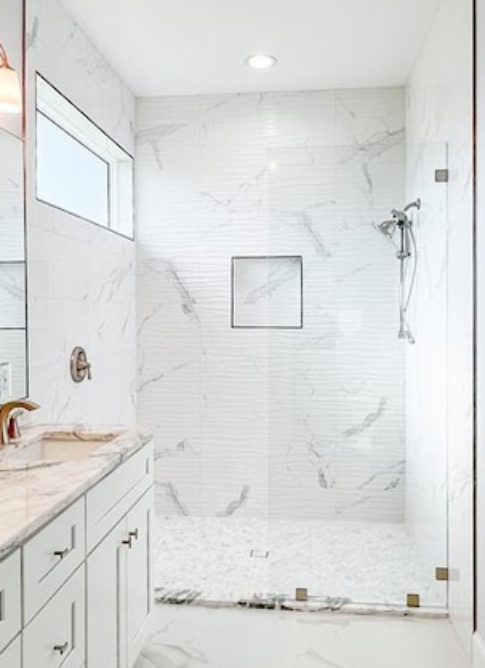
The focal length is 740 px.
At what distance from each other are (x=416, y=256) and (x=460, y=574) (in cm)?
158

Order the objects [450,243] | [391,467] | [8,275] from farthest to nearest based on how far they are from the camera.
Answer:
1. [391,467]
2. [450,243]
3. [8,275]

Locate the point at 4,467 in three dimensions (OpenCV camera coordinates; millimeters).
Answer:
(-672, 376, 2037)

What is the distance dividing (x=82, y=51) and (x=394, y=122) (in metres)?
1.89

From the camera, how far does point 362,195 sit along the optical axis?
4215 millimetres

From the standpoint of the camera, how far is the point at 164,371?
15.2 feet

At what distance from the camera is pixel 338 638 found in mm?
3003

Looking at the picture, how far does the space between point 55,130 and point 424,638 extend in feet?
8.73

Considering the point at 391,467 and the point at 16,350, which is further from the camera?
the point at 391,467

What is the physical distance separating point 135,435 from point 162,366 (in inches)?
81.2

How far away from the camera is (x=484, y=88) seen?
103 inches

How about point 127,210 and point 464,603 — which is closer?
point 464,603

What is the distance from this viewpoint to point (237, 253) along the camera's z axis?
14.7 ft

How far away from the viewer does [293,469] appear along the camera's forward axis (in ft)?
13.3

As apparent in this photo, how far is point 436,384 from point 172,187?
2.07 m

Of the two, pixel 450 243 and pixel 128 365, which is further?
pixel 128 365

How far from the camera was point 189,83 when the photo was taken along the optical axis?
438 centimetres

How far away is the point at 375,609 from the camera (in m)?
3.27

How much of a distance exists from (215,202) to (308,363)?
3.99 feet

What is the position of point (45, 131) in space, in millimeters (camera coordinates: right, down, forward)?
(-853, -873, 3144)

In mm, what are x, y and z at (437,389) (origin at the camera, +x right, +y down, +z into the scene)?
(872, 250, 3444)

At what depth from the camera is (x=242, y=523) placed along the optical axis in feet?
13.8

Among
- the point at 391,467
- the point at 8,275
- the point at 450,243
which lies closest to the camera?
the point at 8,275
